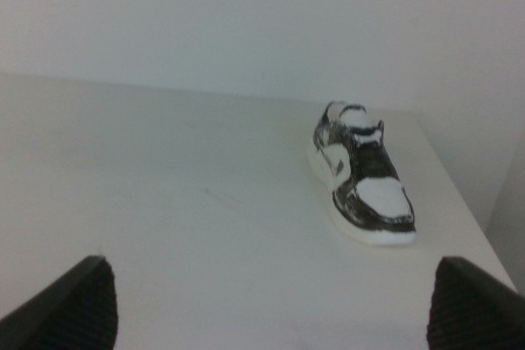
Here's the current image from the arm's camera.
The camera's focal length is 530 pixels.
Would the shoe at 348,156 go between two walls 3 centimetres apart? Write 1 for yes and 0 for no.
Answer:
0
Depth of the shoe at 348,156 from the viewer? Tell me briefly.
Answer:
Seen from the camera, the shoe at 348,156 lies at a depth of 43 centimetres.
